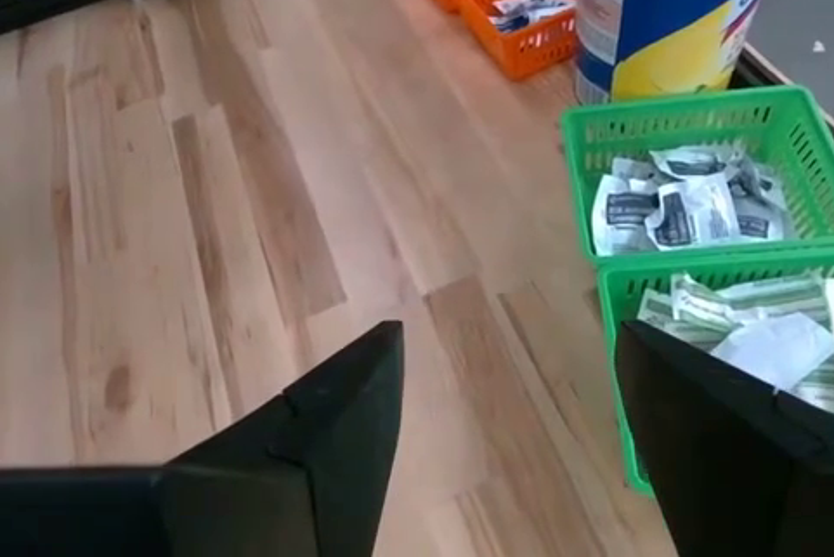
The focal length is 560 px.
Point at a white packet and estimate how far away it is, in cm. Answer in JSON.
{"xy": [694, 221], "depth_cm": 31.5}
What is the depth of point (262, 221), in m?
0.41
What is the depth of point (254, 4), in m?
0.55
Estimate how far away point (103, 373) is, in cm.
35.6
